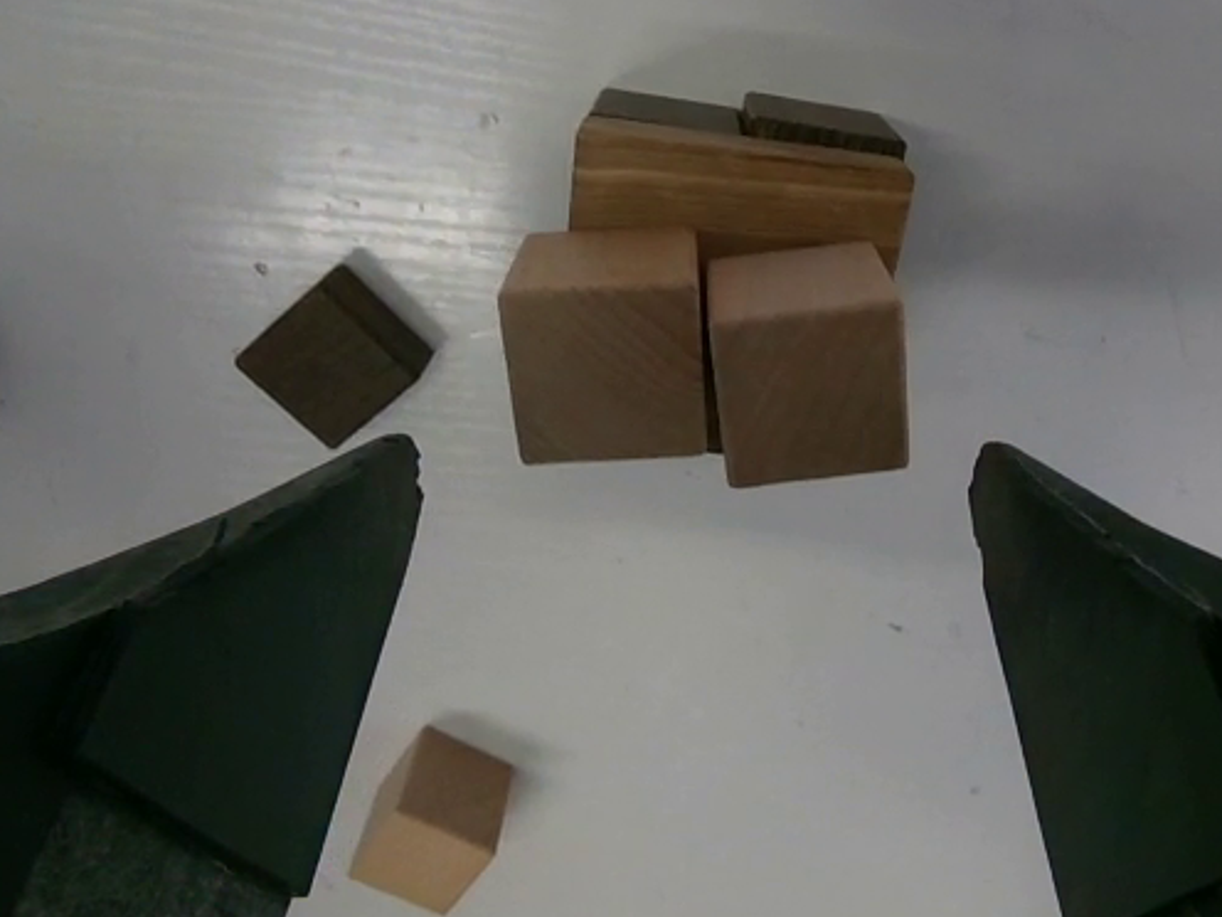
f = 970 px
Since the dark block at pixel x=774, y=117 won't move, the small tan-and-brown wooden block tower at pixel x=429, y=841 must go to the right in the image to meet it.
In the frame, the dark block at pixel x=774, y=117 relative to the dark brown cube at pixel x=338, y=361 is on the right.
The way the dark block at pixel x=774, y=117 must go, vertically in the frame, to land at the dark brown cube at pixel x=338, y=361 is down.
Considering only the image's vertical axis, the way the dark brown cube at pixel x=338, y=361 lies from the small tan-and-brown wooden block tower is up.
